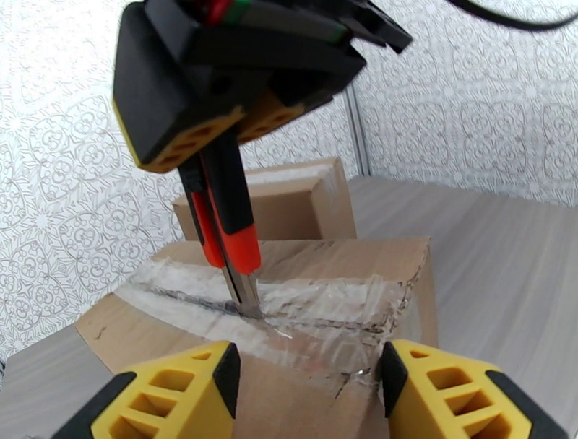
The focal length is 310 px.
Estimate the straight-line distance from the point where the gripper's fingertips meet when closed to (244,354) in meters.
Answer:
0.040

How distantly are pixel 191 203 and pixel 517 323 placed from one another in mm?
339

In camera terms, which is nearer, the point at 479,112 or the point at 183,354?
the point at 183,354

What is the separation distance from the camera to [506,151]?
21.86 inches

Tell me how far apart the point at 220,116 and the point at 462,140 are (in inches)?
27.66

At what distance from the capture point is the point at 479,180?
641 mm

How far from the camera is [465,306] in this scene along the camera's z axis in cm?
31.3

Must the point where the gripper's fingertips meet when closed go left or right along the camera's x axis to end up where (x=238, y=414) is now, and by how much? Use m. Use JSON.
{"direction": "left", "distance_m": 0.028}

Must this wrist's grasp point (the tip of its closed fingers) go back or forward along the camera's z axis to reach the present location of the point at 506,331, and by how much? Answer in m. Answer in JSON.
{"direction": "forward", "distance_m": 0.163}

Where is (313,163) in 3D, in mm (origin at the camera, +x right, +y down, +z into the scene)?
(9, -64, 424)

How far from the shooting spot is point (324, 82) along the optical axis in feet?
0.282

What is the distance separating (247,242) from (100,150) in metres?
0.546

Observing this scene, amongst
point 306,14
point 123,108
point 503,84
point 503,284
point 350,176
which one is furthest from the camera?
point 350,176

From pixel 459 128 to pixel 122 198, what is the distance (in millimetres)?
760

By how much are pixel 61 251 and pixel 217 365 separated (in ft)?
1.984

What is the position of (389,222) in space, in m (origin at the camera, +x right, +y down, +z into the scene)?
(0.155, 0.023, 0.564)

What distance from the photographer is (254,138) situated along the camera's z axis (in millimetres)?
126

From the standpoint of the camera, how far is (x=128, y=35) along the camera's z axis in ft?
0.217

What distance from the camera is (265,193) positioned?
1.160ft

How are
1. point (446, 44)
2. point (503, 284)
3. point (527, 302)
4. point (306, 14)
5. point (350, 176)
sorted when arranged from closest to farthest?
point (306, 14) → point (527, 302) → point (503, 284) → point (446, 44) → point (350, 176)

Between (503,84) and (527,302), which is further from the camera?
(503,84)

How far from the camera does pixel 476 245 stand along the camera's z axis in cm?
41.6

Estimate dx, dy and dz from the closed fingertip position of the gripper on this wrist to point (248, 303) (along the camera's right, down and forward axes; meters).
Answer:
(-0.029, -0.005, 0.044)

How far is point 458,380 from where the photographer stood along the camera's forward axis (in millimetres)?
65

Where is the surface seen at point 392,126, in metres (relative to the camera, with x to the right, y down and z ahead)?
(0.235, -0.227, 0.792)

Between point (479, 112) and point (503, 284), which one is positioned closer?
point (503, 284)

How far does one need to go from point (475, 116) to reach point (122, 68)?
696 mm
